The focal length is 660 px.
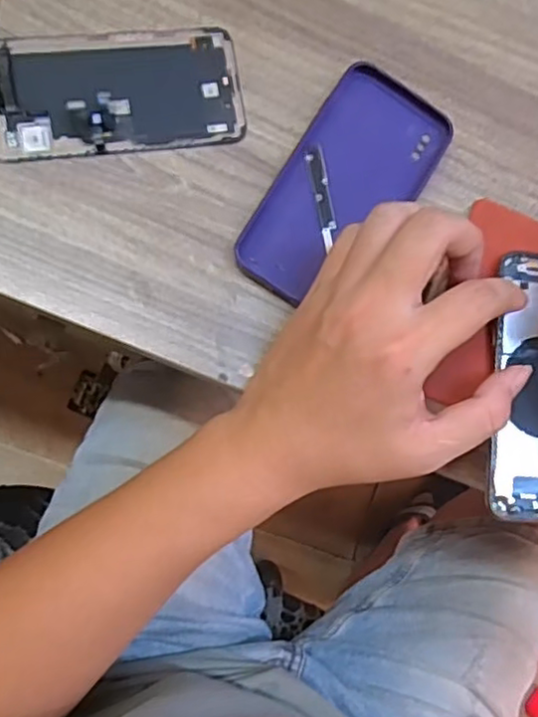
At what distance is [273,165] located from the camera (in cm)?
39.1

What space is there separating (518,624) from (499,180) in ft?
1.23

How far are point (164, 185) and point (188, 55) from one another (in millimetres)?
76

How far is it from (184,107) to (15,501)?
392mm

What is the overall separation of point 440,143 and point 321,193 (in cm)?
8.0

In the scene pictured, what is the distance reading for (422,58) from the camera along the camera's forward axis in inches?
16.26

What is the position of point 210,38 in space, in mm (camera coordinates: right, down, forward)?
(-32, -180, 396)

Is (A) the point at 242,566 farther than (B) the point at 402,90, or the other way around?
(A) the point at 242,566

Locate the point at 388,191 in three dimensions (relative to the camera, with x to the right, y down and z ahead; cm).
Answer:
(7.1, -9.6, 39.3)

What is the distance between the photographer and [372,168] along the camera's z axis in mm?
395

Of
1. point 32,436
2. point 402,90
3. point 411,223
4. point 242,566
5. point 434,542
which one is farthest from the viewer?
point 32,436

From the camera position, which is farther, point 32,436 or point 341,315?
point 32,436

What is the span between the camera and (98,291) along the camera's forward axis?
36.7cm

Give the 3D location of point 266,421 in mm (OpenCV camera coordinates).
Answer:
(-1, 32, 325)

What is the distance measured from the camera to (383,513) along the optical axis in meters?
1.08

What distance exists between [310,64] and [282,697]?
41.2 cm

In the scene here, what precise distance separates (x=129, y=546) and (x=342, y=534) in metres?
0.83

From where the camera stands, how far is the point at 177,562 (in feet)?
1.04

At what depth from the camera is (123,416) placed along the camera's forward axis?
546mm

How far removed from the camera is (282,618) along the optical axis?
627 mm

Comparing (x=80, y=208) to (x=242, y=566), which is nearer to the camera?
(x=80, y=208)

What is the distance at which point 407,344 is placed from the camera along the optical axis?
0.944 feet

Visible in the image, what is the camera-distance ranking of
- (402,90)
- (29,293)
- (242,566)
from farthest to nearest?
(242,566) > (402,90) > (29,293)
